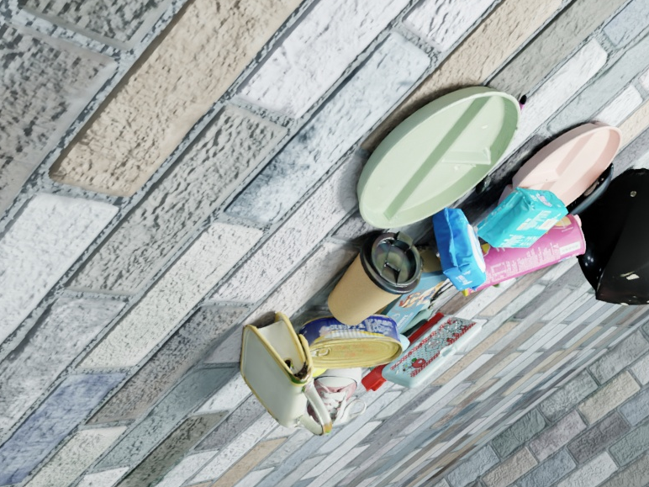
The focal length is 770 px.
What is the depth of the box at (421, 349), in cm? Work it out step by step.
Opposite edges: (364, 388), (481, 323)
Real span parallel to the image plane ≈ 23.6 cm
Apparent span = sqrt((481 - 364)^2 + (388 - 323)^2) = 134 px
Depth = focal length * real span / apparent span = 770 * 23.6 / 134 = 135.6 cm
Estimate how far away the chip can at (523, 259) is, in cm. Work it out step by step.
Opposite edges: (475, 290), (579, 217)
Real span parallel to the image plane ≈ 20.6 cm
Apparent span = sqrt((579 - 475)^2 + (290 - 217)^2) = 127 px
Depth = focal length * real span / apparent span = 770 * 20.6 / 127 = 124.9 cm
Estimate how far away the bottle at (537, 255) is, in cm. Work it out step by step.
Opposite edges: (485, 269), (584, 235)
Real span parallel to the image plane ≈ 18.2 cm
Apparent span = sqrt((584 - 485)^2 + (269 - 235)^2) = 105 px
Depth = focal length * real span / apparent span = 770 * 18.2 / 105 = 133.5 cm
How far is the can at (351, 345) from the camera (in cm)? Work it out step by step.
Opposite edges: (308, 344), (401, 339)
Real span parallel to the image plane ≈ 13.5 cm
Apparent span = sqrt((401 - 308)^2 + (344 - 339)^2) = 93 px
Depth = focal length * real span / apparent span = 770 * 13.5 / 93 = 111.8 cm
